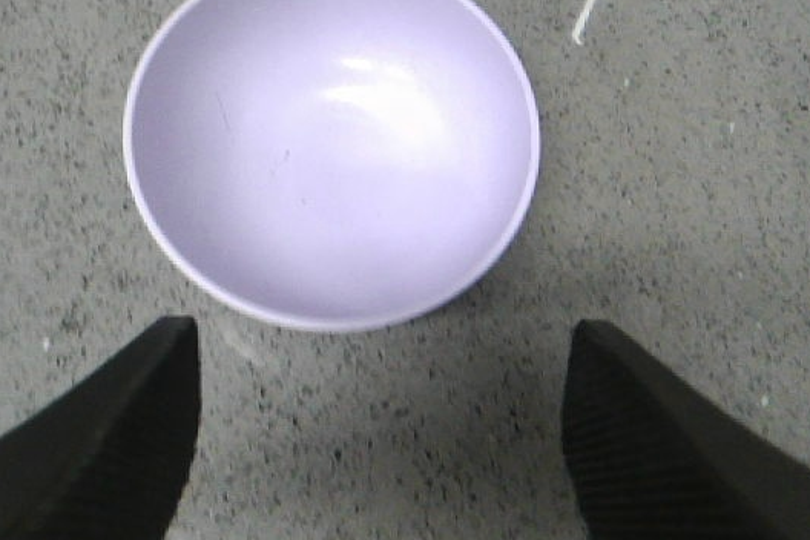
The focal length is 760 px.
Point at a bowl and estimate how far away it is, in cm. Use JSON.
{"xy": [332, 131], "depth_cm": 29.5}
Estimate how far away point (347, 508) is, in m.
0.257
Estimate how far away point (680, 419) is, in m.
0.088
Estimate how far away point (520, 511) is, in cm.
26.1
